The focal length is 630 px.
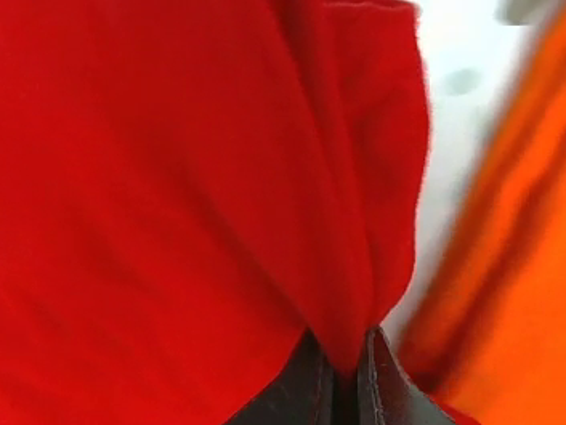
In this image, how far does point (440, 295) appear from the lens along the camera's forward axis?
0.23 meters

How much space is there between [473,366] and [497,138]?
0.277 ft

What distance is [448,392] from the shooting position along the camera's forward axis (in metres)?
0.23

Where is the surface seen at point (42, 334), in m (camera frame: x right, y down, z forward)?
(-0.071, 0.037, 0.194)

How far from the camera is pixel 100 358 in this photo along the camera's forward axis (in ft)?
0.64

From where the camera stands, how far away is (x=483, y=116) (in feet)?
0.75

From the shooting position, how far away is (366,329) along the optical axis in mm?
136

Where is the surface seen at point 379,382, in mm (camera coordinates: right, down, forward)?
(16, 28, 103)

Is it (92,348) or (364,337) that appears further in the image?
(92,348)

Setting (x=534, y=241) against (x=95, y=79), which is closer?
(x=95, y=79)

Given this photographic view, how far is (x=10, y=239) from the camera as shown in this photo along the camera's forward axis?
0.19 meters

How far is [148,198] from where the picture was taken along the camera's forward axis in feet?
0.60

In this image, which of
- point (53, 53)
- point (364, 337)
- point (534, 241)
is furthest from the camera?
point (534, 241)

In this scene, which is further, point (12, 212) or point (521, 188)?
point (521, 188)

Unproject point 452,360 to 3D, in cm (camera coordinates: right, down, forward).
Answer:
(6.4, 5.5, 22.9)

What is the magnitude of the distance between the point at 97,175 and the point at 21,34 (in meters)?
0.04

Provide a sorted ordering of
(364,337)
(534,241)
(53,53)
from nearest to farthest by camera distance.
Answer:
1. (364,337)
2. (53,53)
3. (534,241)

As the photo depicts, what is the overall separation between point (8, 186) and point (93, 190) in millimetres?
23

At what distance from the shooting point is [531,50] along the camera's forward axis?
224 mm

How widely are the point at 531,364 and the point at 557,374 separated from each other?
0.01m

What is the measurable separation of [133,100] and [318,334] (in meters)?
0.09

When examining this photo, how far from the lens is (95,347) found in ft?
0.63

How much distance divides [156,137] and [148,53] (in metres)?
0.02
